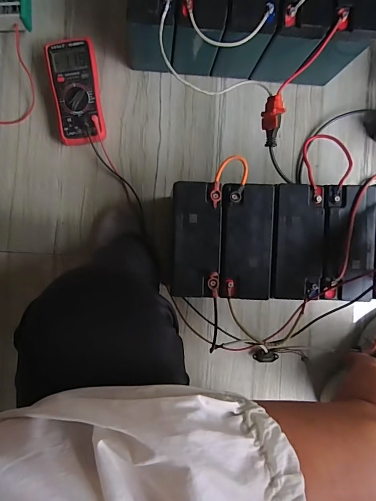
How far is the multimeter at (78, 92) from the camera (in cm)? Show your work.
Edge pixels: (66, 39), (84, 144)
Actual size ≈ 20.7 cm
Apparent size = √((84 − 66)² + (144 − 39)²) = 107 px
Focal length ≈ 340 px
Depth = focal length × actual size / apparent size = 340 × 20.7 / 107 = 65.8 cm
